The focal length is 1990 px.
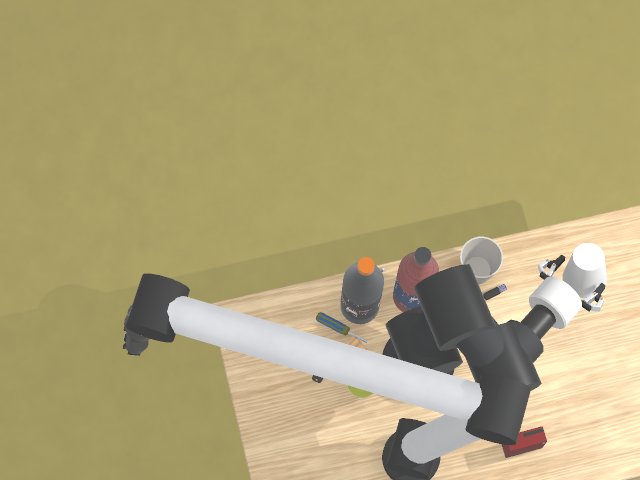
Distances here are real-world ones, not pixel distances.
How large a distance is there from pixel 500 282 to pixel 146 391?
1073mm

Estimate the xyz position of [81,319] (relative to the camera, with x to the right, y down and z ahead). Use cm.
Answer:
(-55.5, 18.5, 463.2)

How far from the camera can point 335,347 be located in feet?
10.449

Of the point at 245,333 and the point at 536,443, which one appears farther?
the point at 536,443

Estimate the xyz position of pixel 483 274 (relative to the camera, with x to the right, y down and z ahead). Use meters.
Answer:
(0.318, 0.067, 3.869)

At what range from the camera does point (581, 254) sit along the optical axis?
3.539 metres

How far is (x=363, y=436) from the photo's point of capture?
378.3 cm

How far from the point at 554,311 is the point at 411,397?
1.512 ft

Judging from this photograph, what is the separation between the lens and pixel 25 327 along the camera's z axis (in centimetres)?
462.4

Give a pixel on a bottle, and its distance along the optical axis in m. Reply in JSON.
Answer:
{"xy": [361, 291], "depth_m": 3.641}

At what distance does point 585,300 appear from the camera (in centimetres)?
353.0

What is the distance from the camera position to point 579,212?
4724 mm

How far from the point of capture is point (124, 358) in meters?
4.609

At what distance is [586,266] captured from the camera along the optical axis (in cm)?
352.7

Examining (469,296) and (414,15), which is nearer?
(469,296)

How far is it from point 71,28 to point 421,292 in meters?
1.715

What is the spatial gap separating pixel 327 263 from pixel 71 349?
0.629m

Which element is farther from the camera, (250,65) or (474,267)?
(250,65)
